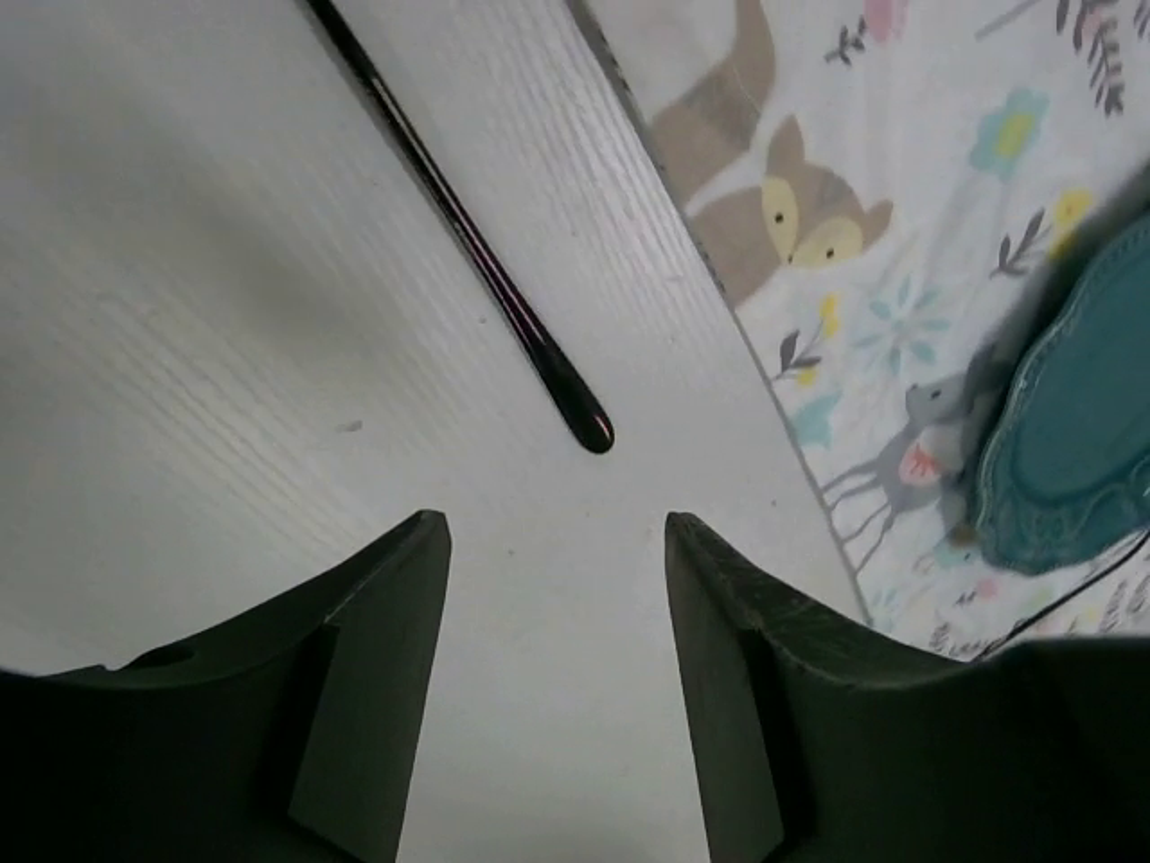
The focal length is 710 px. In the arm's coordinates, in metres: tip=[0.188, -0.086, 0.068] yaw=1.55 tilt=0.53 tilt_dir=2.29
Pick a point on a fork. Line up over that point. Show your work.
Fork: at (468, 234)
Going straight down, the gripper lands at: (471, 395)
Offset right in the picture ≈ 0.002 m
Offset up in the picture ≈ 0.046 m
Picture right, in the arm's axes = (cos(yaw), sin(yaw)) = (cos(1.55), sin(1.55)) = (0.021, 1.000)
Picture up, in the arm's axes = (-sin(yaw), cos(yaw)) = (-1.000, 0.021)
Move = offset right × picture right + offset up × picture up = 0.002 × (0.021, 1.000) + 0.046 × (-1.000, 0.021) = (-0.046, 0.003) m
New position = tip + move = (0.188, -0.086) + (-0.046, 0.003) = (0.142, -0.083) m
Distance to move = √((-0.046)² + 0.003²) = 0.046 m
Lined up before the move (within 0.02 m)? 0.046 ≥ 0.02, so no
